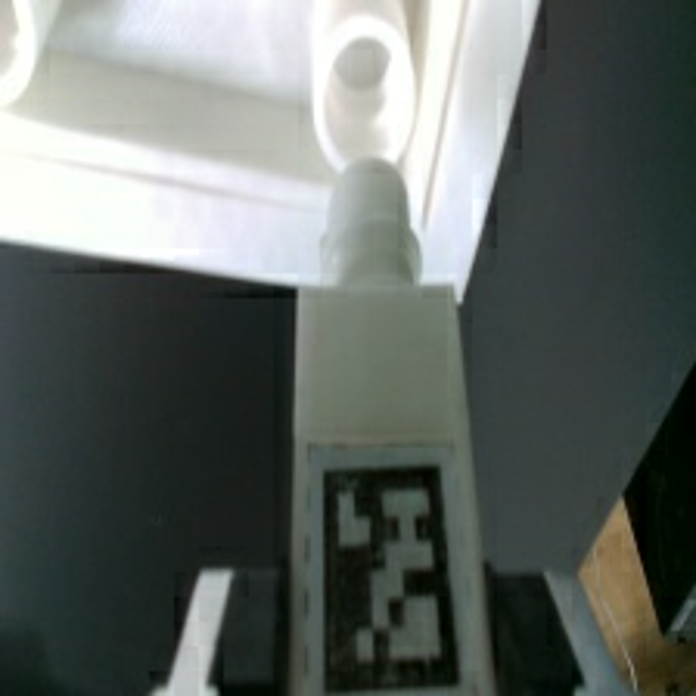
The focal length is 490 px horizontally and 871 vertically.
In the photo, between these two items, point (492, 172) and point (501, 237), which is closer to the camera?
point (492, 172)

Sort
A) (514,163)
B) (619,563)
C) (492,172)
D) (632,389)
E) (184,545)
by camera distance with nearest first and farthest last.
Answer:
(492,172)
(514,163)
(632,389)
(184,545)
(619,563)

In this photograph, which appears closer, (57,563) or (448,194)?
(448,194)

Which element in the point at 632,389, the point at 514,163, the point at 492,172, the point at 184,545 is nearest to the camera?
the point at 492,172

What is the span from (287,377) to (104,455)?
0.11m

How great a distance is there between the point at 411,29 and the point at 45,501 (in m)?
0.25

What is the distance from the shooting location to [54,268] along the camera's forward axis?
0.703ft

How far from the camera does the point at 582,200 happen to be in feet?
0.70

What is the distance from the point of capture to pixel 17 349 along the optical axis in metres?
0.23

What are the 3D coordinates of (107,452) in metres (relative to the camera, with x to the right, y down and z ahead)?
(-0.133, 0.033, 0.268)

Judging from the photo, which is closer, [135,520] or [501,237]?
[501,237]

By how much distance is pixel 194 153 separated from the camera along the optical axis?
16.5cm

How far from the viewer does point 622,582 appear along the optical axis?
167.5 cm

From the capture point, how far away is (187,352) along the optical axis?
0.787 ft

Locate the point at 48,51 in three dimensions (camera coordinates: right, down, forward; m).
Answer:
(-0.106, -0.057, 0.171)

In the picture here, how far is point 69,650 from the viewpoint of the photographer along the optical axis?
361 millimetres

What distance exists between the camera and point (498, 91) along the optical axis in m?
0.16

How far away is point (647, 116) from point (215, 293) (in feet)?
0.61

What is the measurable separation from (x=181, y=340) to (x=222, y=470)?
0.201 feet

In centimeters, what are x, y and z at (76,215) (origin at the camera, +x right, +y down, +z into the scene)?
(-9.6, -2.5, 17.0)

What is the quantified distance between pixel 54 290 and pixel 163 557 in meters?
0.13

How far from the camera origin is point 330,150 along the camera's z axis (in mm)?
166

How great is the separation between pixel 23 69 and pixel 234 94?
0.07 metres
